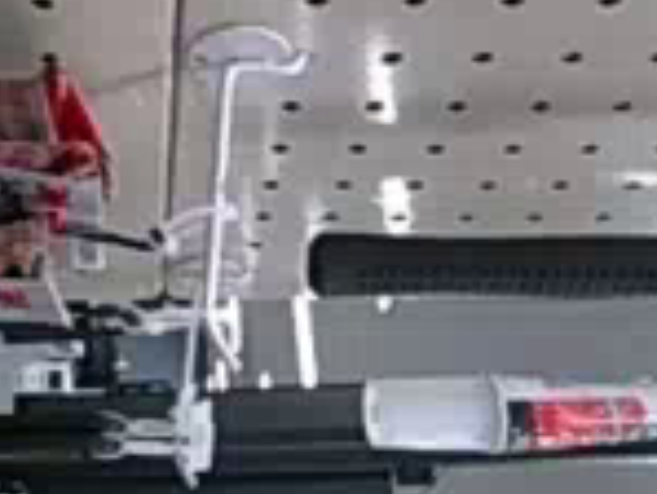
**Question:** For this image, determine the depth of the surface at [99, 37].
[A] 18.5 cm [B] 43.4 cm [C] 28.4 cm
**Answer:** [C] 28.4 cm

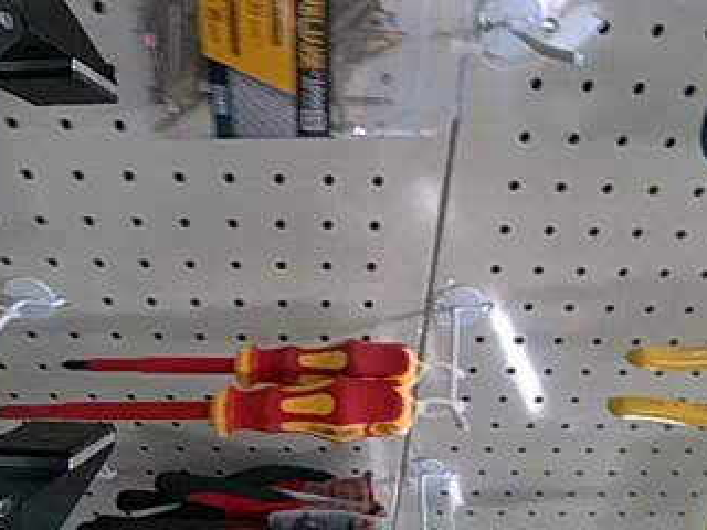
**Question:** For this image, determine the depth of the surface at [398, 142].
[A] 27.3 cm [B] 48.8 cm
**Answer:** [A] 27.3 cm

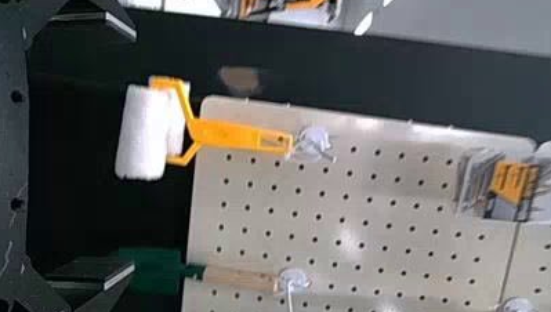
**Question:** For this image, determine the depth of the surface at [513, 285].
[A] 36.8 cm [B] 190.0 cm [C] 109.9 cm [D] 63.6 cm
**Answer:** [A] 36.8 cm

